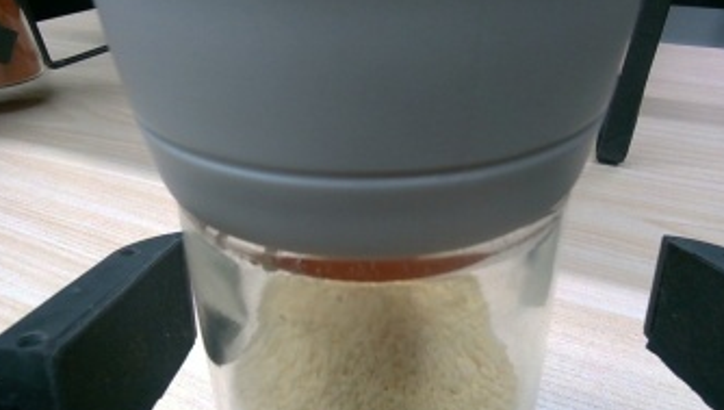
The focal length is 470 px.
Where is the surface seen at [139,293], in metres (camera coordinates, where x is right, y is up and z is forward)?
(-0.036, -0.014, 0.076)

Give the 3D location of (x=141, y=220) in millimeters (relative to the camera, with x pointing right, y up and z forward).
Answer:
(-128, -9, 278)

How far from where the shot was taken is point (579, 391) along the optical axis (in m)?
0.18

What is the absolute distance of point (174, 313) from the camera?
88 millimetres

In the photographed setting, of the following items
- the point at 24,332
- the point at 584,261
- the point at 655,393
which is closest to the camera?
the point at 24,332

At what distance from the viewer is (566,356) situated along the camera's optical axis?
0.629ft

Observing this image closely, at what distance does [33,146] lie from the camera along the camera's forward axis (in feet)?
1.18

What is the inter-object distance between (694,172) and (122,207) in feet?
1.23

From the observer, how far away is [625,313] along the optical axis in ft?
0.69

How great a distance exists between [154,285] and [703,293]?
97 mm

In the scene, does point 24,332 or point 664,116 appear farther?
point 664,116

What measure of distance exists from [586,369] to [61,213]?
0.29 meters

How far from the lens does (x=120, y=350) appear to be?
0.234 feet

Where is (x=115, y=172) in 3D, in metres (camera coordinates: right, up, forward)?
(-0.167, 0.022, 0.324)

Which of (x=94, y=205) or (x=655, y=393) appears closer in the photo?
(x=655, y=393)

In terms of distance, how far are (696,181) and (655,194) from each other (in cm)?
3.8

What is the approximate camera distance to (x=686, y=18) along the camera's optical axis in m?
1.60

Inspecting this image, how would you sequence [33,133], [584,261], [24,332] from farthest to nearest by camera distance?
[33,133] > [584,261] > [24,332]

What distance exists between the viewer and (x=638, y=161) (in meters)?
0.33

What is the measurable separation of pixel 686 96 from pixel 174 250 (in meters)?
0.49

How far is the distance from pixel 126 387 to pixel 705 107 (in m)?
0.48

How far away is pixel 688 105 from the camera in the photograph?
16.12 inches

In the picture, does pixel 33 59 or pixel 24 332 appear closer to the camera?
pixel 24 332
